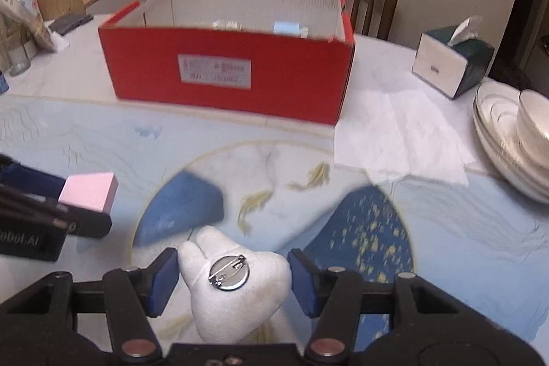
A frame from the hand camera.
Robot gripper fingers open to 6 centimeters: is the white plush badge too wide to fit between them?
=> no
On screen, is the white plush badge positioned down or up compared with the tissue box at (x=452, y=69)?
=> down
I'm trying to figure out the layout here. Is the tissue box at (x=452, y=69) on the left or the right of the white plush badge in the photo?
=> right
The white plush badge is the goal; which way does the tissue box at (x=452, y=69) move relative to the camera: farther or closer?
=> closer
